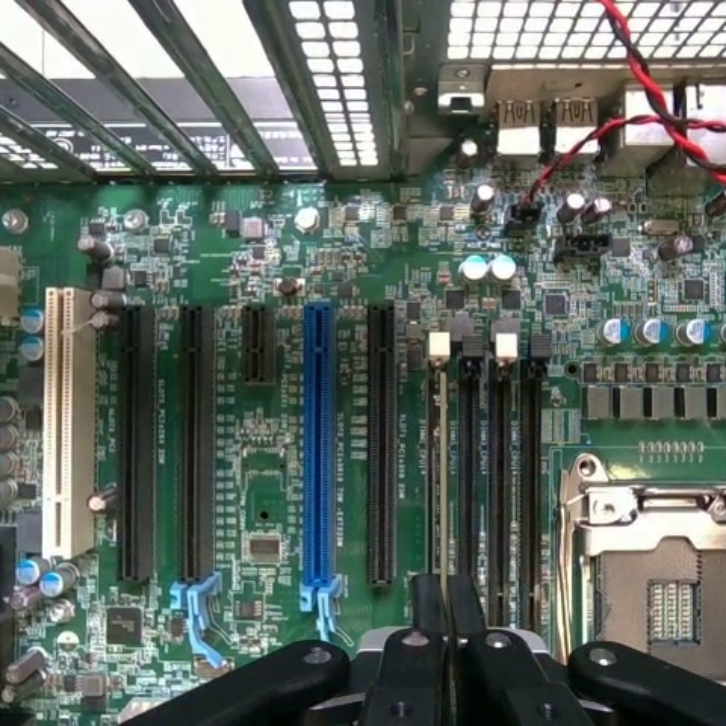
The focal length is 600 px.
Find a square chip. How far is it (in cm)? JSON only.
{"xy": [123, 620], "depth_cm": 20.0}
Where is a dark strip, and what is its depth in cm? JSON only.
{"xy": [136, 333], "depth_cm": 19.7}
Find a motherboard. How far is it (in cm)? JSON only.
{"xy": [288, 400], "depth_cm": 20.2}
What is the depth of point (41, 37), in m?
0.21
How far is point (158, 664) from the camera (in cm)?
20.0
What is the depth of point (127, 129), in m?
0.21
